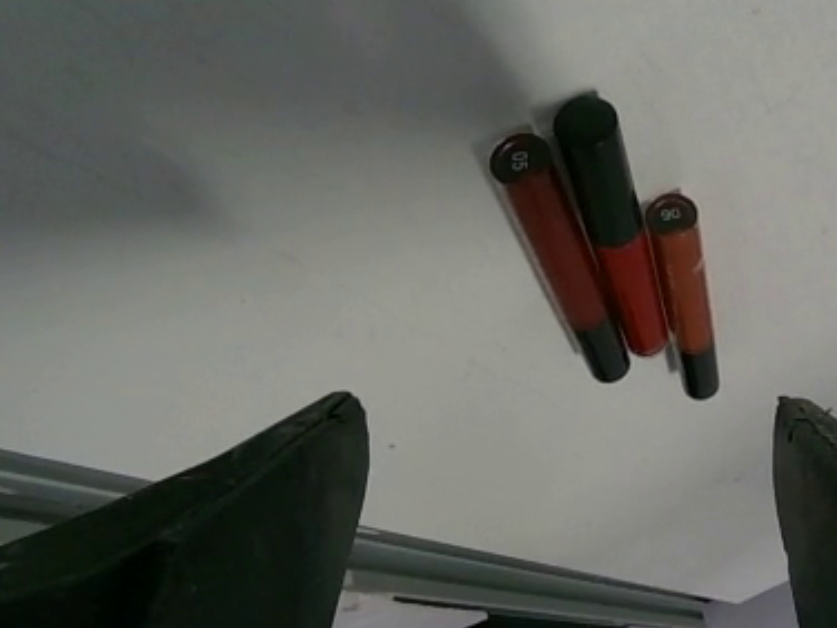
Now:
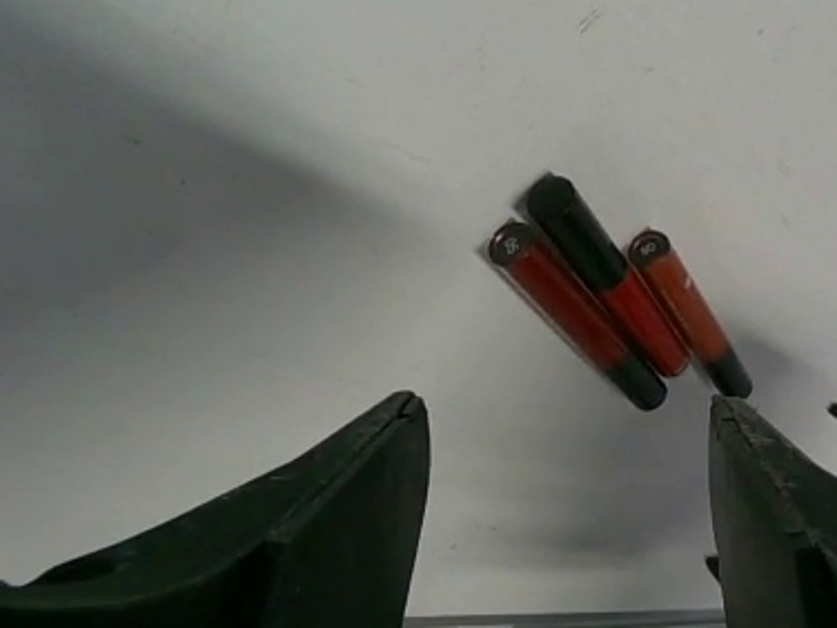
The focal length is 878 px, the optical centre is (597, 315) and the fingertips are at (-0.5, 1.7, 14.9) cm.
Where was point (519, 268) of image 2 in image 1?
[520, 190]
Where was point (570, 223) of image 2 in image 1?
[597, 159]
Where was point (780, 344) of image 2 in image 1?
[765, 355]
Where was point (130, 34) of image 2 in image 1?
out of view
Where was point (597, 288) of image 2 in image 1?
[599, 240]
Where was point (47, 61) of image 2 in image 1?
out of view
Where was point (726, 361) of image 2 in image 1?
[704, 357]
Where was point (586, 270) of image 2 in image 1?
[594, 216]
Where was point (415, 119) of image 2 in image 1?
out of view
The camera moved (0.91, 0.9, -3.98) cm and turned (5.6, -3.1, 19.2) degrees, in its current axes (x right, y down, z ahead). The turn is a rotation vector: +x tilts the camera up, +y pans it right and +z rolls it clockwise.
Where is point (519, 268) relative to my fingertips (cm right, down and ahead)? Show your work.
Match in image 1: (520, 190)
Lens distortion: small
Corrected for the turn = (520, 190) rotated by (-5.6, 3.1, -19.2) degrees = (545, 299)
Parallax in y = 299 − 268 = 31 px
Pixels from centre = 299 − 315 = -16 px
Depth = (focal length × move down − pixels from centre × move ahead) ÷ parallax = (878 × 0.9 − (-16) × (-3.98)) ÷ 31 = (790.2 − 63.68) ÷ 31 = 726.52 ÷ 31 = 23.4 cm
Right of the camera = (x − centre x) × depth ÷ focal length = (519 − 597) × 23.4 ÷ 878 = -2.1 cm
Down from the camera = (y − centre y) × depth ÷ focal length = (268 − 315) × 23.4 ÷ 878 = -1.3 cm
From the fingertips = (right, down, depth) − fingertips = (-2.1, -1.3, 23.4) − (-0.5, 1.7, 14.9) = (-1.6, -3.0, 8.5) cm
Between the fingers? no
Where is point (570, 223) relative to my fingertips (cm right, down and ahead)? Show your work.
Match in image 1: (597, 159)
Lens distortion: small
Corrected for the turn = (597, 159) rotated by (-5.6, 3.1, -19.2) degrees = (607, 245)
Parallax in x = 607 − 570 = 37 px
Pixels from centre = 607 − 597 = 10 px
Depth = (focal length × move right − pixels from centre × move ahead) ÷ parallax = (878 × 0.91 − 10 × (-3.98)) ÷ 37 = (798.98 − (-39.8)) ÷ 37 = 838.78 ÷ 37 = 22.7 cm
Right of the camera = (x − centre x) × depth ÷ focal length = (570 − 597) × 22.7 ÷ 878 = -0.7 cm
Down from the camera = (y − centre y) × depth ÷ focal length = (223 − 315) × 22.7 ÷ 878 = -2.4 cm
From the fingertips = (right, down, depth) − fingertips = (-0.7, -2.4, 22.7) − (-0.5, 1.7, 14.9) = (-0.2, -4.1, 7.8) cm
Between the fingers? no
